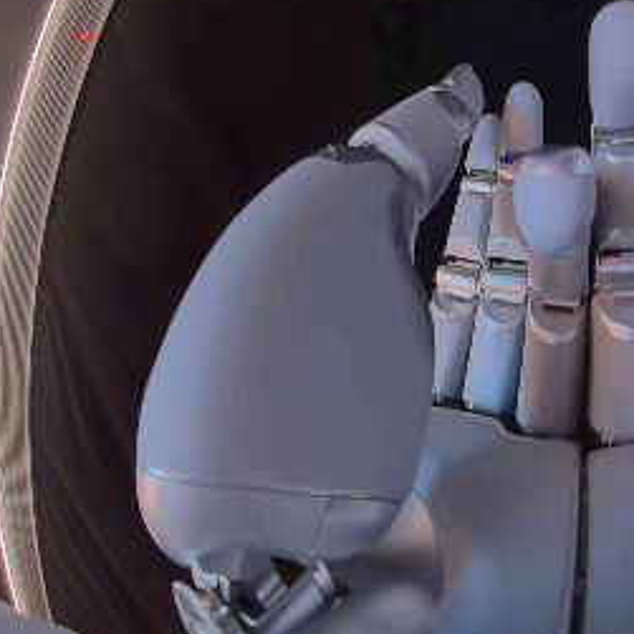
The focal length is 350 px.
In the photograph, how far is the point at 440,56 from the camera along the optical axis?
47.7 cm

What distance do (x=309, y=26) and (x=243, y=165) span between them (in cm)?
26.7

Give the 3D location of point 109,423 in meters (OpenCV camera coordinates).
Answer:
(-0.614, 0.275, 0.957)

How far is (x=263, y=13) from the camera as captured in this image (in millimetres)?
651

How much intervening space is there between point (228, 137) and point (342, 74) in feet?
0.910

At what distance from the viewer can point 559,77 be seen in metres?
0.389

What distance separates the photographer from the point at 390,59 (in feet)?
1.705

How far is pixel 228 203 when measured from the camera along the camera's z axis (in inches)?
27.56

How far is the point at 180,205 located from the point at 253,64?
309 mm

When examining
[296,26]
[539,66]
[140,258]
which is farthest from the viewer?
[140,258]

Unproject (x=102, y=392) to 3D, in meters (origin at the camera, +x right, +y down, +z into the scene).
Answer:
(-0.645, 0.209, 0.970)

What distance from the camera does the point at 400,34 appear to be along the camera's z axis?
1.667ft

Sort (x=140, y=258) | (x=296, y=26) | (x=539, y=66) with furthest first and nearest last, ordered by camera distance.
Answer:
(x=140, y=258)
(x=296, y=26)
(x=539, y=66)

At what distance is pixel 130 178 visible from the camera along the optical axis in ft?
2.886

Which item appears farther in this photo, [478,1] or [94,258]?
[94,258]

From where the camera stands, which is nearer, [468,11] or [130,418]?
[468,11]

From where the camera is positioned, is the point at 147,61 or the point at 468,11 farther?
the point at 147,61

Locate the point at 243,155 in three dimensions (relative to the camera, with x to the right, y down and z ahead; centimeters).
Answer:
(-15.9, -25.7, 67.8)

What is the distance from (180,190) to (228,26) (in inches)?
13.23

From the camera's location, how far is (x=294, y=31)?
612 millimetres

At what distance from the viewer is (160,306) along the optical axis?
0.818 m

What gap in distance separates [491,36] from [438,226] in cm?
28.3

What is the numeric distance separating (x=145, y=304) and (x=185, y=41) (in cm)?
55.4
